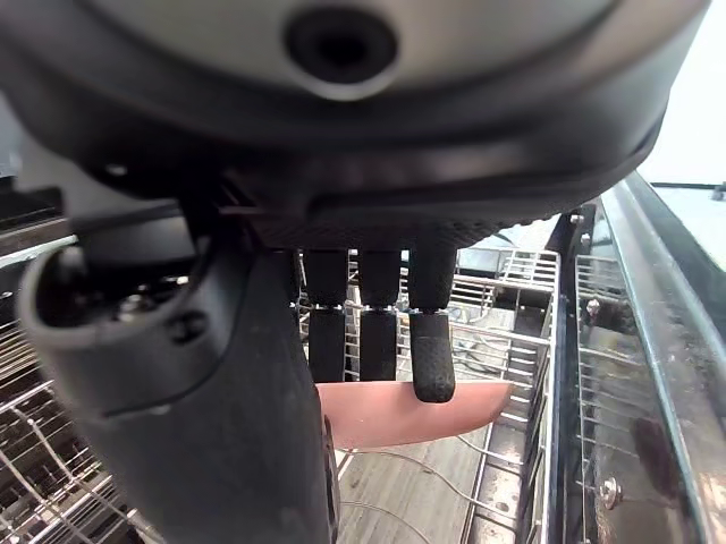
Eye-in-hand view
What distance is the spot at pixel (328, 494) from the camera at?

Roughly 88 millimetres.

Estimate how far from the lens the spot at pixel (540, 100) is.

Close to 45 millimetres.

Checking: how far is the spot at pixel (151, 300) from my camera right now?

About 49 millimetres from the camera.

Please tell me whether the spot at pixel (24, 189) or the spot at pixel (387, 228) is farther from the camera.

The spot at pixel (387, 228) is further away.

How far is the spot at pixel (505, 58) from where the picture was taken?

About 42 millimetres from the camera.

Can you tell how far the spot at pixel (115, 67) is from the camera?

Maybe 40 millimetres.

